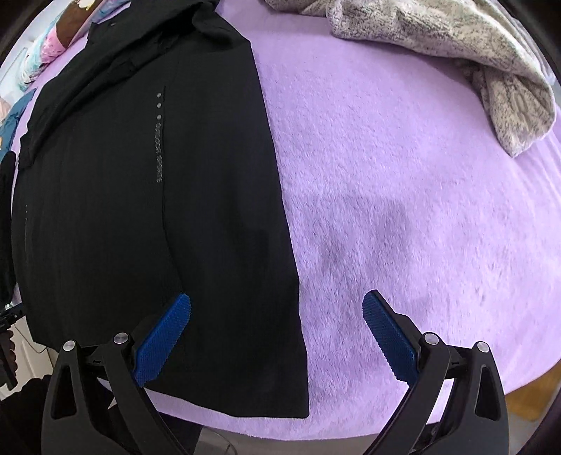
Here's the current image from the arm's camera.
<question>How far away from the viewer does the surface at (x=183, y=87) sit, in inches? A rough figure will do.</question>
<answer>6 in</answer>
<question>At what distance from the camera does the surface at (x=184, y=379) appear, in inches? A rough figure will do.</question>
<answer>5 in</answer>
<question>Let me check the distance from the surface at (x=221, y=168) to the surface at (x=210, y=122). [inches] A rough figure will do.</question>
<answer>2 in</answer>
<question>How far is the surface at (x=219, y=209) from me, looking through this camera, in inches? A rough figure will do.</question>
<answer>6 in</answer>
